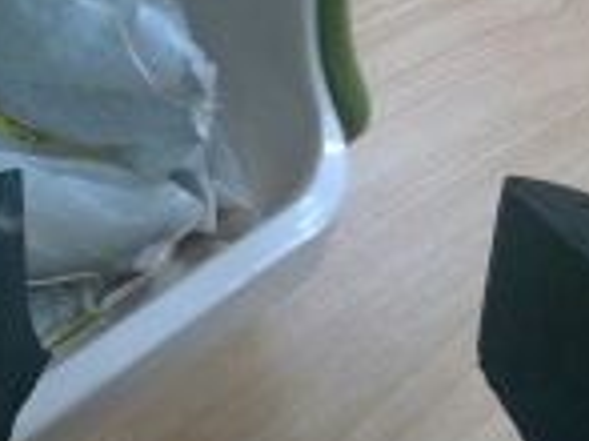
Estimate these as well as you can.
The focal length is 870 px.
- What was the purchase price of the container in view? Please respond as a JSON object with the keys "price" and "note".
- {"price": null, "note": "The purchase price cannot be determined from the photo."}
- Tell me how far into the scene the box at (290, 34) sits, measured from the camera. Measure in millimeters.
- 131 mm
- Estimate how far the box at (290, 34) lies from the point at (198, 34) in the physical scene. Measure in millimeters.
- 25 mm
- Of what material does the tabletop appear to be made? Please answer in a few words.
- Wood or wood-effect laminate.
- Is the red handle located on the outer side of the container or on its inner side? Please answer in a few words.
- Outer side, but it is green, not red.
